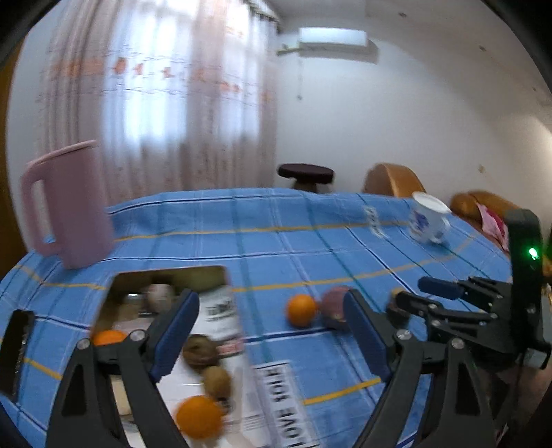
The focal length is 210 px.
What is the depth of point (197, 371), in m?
0.156
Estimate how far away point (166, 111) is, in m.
0.989
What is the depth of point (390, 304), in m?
0.217
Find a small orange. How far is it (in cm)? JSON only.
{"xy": [302, 310], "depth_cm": 21.1}
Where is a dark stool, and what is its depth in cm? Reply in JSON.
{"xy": [305, 174], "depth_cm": 201.1}
